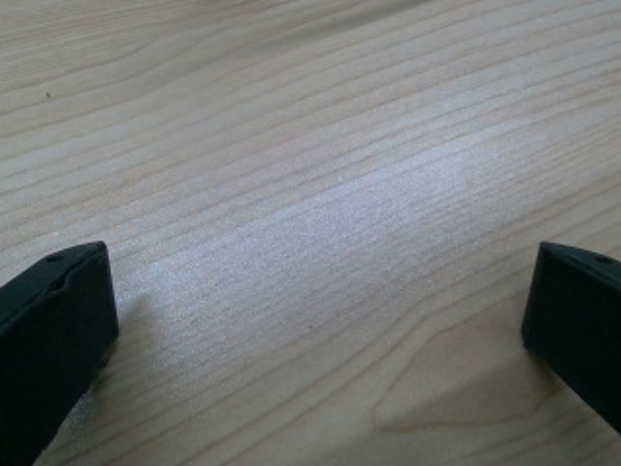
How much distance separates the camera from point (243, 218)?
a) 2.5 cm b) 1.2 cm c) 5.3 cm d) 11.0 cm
d
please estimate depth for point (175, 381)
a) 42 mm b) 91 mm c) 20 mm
b
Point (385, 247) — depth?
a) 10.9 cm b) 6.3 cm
a
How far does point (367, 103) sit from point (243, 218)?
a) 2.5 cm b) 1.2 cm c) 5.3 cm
c
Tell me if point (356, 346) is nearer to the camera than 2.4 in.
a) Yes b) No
b
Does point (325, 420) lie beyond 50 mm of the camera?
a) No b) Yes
b
